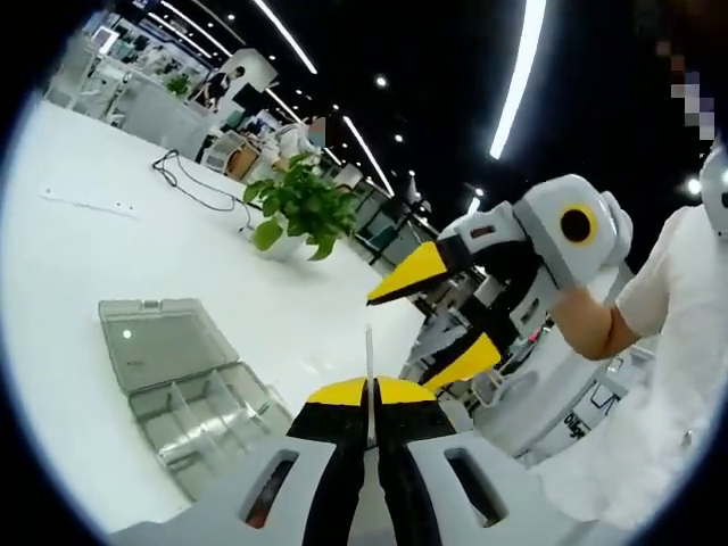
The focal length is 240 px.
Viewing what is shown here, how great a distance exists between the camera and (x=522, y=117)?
6.126 ft

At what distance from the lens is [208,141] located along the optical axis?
1.898m

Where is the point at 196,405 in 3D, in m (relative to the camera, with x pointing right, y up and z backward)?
(-0.187, -0.144, -0.177)

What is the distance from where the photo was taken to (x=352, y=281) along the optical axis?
1100 millimetres

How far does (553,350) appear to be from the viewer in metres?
1.803

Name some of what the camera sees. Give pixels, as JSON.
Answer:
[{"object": "clear divider", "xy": [367, 347]}]

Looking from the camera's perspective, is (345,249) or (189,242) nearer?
(189,242)

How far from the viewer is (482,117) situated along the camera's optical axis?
92.54 inches

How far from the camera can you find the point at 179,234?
0.380 m

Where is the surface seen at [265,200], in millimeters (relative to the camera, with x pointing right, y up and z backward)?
(-277, 190, -578)

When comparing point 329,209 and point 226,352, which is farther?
point 329,209

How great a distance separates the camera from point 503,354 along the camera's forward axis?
0.387 feet

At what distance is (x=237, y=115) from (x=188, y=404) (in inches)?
140.20

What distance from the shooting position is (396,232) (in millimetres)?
2063

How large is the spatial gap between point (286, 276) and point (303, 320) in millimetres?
170

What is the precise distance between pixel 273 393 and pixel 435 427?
235 millimetres

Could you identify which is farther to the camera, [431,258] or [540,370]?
[540,370]

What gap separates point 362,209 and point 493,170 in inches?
115.07
